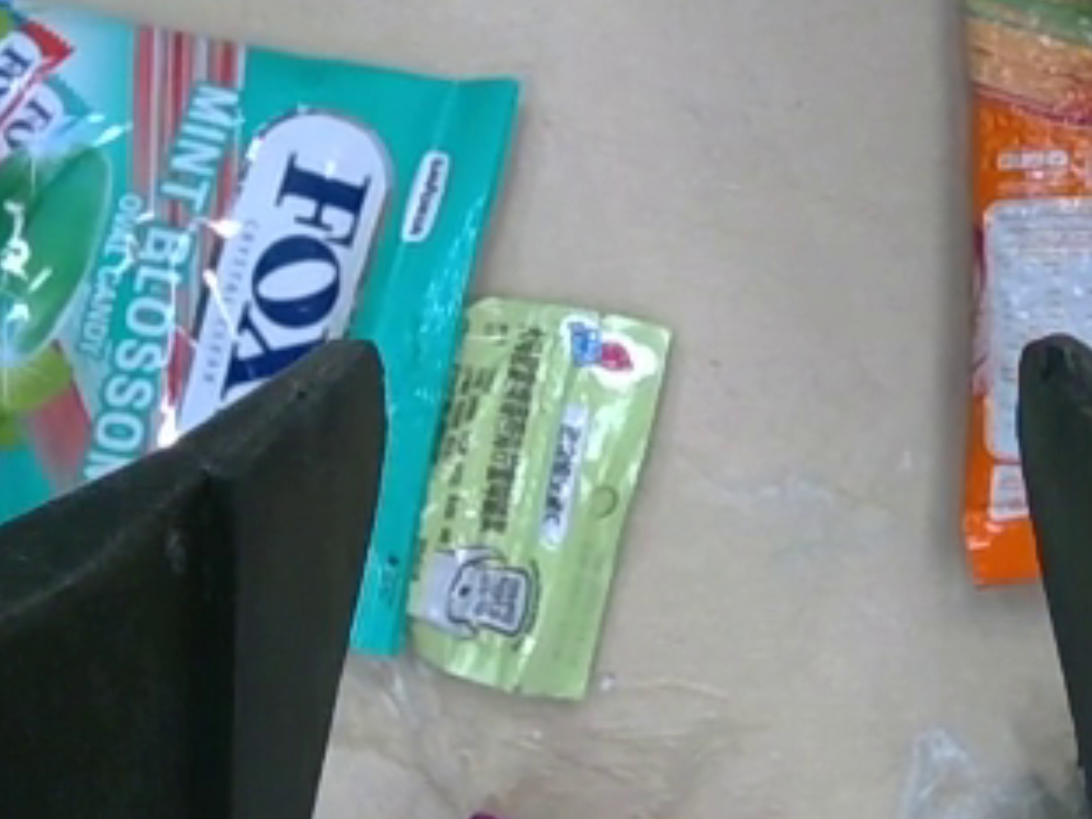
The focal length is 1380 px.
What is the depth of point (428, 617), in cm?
31.4
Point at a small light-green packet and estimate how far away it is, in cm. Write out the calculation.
Position in the image: (558, 383)
Edges: (491, 683), (572, 311)
Apparent size = sqrt((572 - 491)^2 + (683 - 311)^2) = 381 px
Physical size ≈ 8.8 cm
Depth = focal length * physical size / apparent size = 1380 * 8.8 / 381 = 31.9 cm
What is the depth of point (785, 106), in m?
0.353
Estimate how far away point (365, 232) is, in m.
0.321
